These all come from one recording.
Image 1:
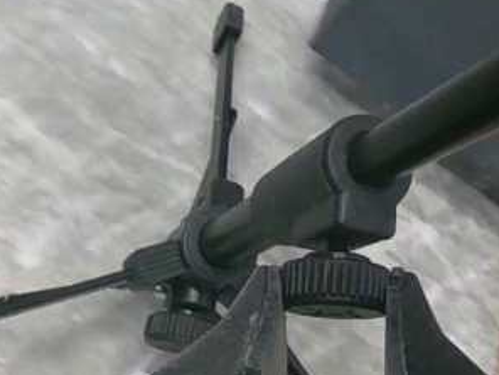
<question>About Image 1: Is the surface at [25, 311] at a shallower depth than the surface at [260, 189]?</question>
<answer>no</answer>
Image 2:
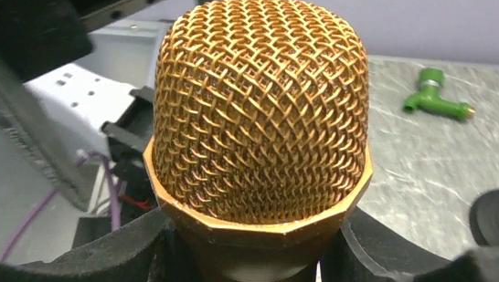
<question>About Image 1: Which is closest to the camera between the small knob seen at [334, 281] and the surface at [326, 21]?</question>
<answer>the small knob seen at [334, 281]</answer>
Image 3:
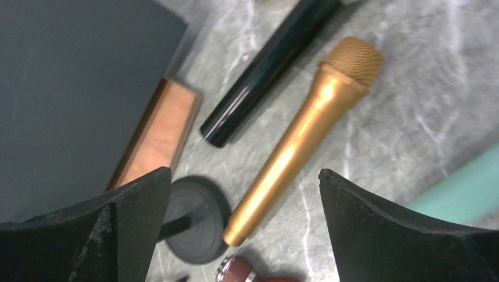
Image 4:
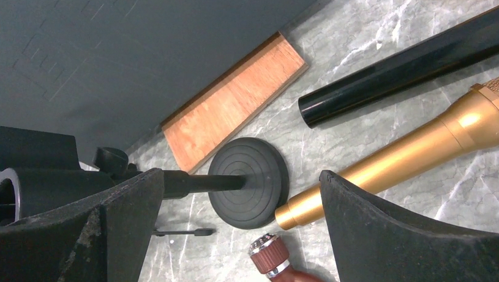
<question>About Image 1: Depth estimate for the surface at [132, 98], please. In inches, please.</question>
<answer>11.4 inches</answer>
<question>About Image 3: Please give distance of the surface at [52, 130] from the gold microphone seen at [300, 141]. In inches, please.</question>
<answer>11.0 inches</answer>
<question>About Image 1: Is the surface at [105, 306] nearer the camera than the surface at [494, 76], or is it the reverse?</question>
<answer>the surface at [494, 76]</answer>
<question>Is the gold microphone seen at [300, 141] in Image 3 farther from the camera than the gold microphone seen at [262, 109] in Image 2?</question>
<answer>yes</answer>
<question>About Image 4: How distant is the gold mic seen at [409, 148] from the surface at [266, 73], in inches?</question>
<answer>6.8 inches</answer>
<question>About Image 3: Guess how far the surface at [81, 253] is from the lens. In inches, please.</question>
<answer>2.8 inches</answer>
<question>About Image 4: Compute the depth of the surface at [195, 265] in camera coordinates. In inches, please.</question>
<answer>14.1 inches</answer>
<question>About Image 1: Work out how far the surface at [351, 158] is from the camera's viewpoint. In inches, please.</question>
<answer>5.1 inches</answer>
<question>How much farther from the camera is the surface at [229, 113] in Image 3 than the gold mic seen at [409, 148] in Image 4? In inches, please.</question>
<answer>2.0 inches</answer>
